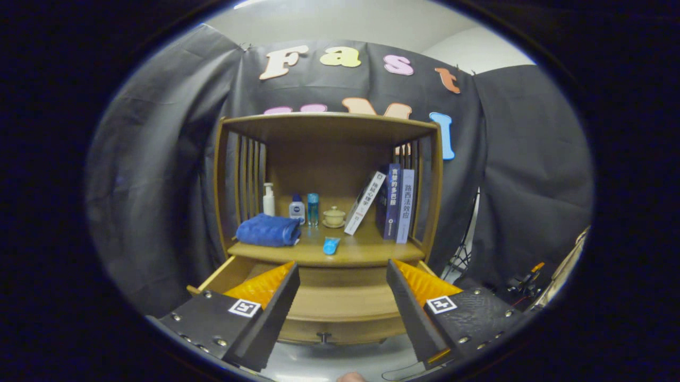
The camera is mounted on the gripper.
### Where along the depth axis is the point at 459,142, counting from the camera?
Roughly 78.7 cm.

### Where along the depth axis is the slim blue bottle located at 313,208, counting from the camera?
Roughly 63.6 cm.

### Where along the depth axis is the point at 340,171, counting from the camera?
Roughly 70.5 cm.

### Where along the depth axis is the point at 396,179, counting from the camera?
Roughly 50.6 cm.

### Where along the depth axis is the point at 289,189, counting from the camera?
Roughly 69.7 cm.

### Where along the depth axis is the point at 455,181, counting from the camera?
Roughly 80.6 cm.

